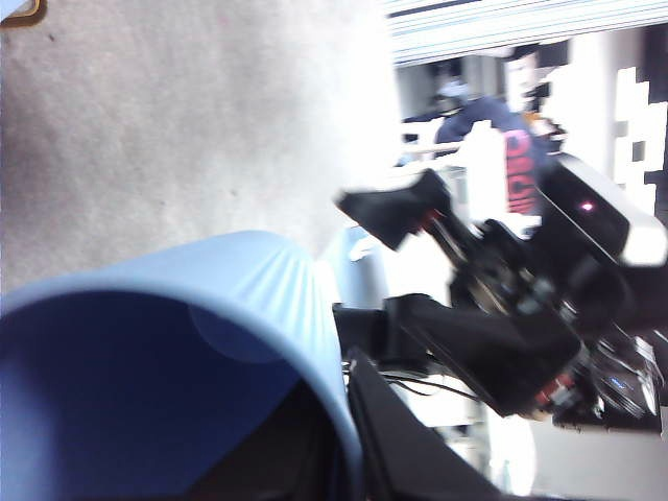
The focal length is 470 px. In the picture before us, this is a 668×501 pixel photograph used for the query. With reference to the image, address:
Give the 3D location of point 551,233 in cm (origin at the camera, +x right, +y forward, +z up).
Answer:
(13.6, 30.9, 1.2)

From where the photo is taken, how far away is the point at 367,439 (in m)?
0.08

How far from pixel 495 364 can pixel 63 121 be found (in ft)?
0.87

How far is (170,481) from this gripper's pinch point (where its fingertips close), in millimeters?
59

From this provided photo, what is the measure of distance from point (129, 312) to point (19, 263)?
5.33 inches

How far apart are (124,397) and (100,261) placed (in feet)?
0.53

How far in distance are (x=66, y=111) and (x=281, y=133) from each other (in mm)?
227

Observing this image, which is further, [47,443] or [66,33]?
[66,33]

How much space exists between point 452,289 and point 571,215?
0.335ft

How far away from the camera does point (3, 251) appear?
0.22 metres

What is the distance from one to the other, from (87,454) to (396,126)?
762mm

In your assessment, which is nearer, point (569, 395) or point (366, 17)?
point (569, 395)

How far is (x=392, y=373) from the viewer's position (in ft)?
1.46

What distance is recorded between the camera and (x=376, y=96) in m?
0.72

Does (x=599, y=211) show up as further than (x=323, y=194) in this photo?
No

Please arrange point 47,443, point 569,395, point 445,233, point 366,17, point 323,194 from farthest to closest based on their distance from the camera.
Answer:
point 366,17, point 323,194, point 445,233, point 569,395, point 47,443

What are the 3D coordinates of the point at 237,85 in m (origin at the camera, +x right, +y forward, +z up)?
(-0.086, 0.390, 0.136)

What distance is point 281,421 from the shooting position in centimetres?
8.7

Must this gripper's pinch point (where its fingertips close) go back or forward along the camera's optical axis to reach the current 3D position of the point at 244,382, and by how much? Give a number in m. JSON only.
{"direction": "forward", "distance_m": 0.048}

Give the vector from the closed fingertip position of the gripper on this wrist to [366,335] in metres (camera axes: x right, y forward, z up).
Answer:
(0.023, 0.323, -0.050)

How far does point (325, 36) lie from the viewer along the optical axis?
549 millimetres

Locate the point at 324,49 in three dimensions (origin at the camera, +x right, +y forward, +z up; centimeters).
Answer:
(-2.0, 54.6, 23.1)

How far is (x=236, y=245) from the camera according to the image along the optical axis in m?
0.14

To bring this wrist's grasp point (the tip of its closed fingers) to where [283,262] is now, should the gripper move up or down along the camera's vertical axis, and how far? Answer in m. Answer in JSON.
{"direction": "up", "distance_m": 0.026}

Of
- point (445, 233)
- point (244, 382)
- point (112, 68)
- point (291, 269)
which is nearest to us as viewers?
point (291, 269)

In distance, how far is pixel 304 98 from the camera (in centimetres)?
50.0

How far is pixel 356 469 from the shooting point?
0.08 meters
